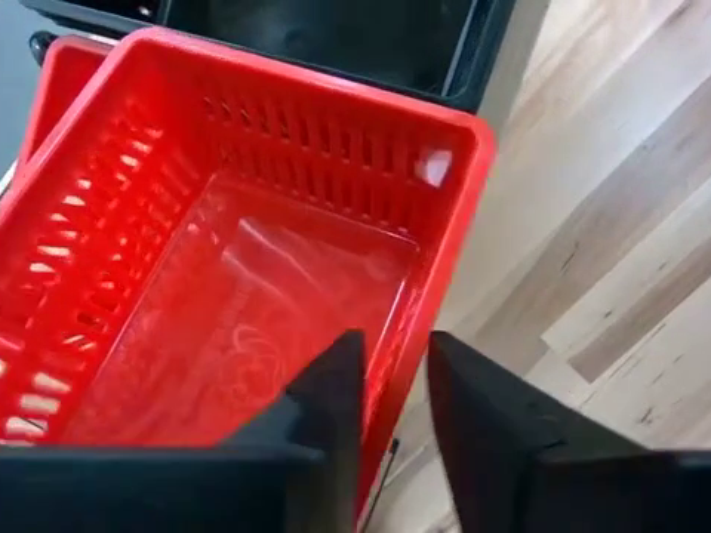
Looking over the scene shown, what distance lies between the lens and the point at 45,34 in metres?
0.374

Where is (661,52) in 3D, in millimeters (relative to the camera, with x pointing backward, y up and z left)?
(-308, 139, -199)

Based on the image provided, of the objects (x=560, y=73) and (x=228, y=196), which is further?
(x=560, y=73)

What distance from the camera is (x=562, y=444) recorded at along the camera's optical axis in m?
0.058

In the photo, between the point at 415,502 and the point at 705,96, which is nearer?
the point at 705,96

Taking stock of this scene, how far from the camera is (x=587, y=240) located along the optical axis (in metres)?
0.322

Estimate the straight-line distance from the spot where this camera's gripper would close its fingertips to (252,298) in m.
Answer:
0.098

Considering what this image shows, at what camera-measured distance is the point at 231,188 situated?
0.200m

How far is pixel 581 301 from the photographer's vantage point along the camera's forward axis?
32.3cm

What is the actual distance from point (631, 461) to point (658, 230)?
1.067 feet

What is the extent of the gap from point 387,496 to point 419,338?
0.971 feet

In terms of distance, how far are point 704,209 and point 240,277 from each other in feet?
0.969

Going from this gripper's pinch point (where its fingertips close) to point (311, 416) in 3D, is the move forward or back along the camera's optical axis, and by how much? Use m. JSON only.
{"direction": "back", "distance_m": 0.044}

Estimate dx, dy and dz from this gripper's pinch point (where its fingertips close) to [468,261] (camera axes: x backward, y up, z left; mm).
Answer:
(-232, 24, -69)

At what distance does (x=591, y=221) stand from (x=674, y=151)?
0.219 ft

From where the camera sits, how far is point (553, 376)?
32.9 cm

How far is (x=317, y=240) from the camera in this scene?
0.195 meters

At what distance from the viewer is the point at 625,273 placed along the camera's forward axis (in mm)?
316

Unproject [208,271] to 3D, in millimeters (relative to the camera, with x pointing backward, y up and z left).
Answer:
(-194, -2, 59)

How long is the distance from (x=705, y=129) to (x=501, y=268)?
15.5cm

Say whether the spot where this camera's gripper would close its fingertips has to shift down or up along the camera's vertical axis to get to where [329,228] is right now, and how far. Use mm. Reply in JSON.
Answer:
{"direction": "up", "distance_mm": 35}

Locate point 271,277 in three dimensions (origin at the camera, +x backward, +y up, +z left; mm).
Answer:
(-193, -4, 33)

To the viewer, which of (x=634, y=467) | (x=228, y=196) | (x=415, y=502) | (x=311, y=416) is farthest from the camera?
(x=415, y=502)

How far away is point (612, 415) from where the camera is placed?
0.320 m

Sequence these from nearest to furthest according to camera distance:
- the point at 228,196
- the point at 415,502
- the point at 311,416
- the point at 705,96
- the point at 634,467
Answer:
1. the point at 634,467
2. the point at 311,416
3. the point at 228,196
4. the point at 705,96
5. the point at 415,502

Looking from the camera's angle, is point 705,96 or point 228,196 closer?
point 228,196

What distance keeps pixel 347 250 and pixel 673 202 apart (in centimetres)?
24.3
